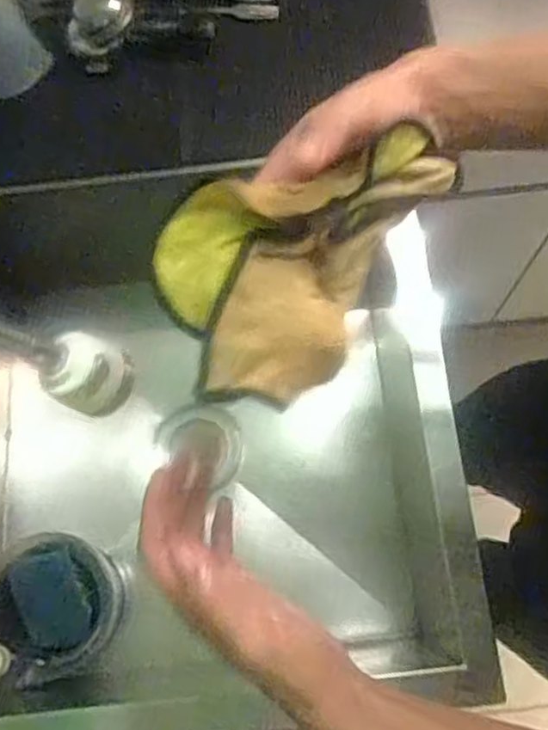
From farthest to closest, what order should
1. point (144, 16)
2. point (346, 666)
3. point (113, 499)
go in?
point (113, 499) > point (144, 16) > point (346, 666)

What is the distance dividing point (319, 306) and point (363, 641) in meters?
0.566

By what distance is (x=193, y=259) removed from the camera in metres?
0.386

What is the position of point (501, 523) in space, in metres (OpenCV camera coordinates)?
(0.247, 0.168, 0.747)

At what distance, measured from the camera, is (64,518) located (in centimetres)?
91.1

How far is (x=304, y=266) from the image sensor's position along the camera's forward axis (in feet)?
1.309

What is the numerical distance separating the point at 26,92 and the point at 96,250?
0.196 m

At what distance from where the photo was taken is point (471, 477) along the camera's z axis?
0.779 metres

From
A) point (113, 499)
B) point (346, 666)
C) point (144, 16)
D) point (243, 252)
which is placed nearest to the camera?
point (243, 252)

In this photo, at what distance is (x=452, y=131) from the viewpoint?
0.416 metres

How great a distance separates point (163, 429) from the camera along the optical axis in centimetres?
93.4

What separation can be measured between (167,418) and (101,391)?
0.482 m

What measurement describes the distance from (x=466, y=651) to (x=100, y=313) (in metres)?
0.607

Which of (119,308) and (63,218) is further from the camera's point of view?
(119,308)

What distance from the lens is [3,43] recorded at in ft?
2.448

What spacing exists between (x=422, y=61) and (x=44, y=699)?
738 mm

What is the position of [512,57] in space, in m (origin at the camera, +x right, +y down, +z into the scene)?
(0.144, -0.187, 0.400)

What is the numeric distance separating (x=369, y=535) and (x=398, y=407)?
195 millimetres

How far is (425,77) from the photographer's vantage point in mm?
396

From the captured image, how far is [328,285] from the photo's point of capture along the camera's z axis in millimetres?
416

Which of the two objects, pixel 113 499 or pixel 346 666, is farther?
pixel 113 499

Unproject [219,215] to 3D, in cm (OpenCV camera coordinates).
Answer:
(-3.0, -8.4, 37.8)

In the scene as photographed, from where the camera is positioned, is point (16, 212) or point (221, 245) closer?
point (221, 245)
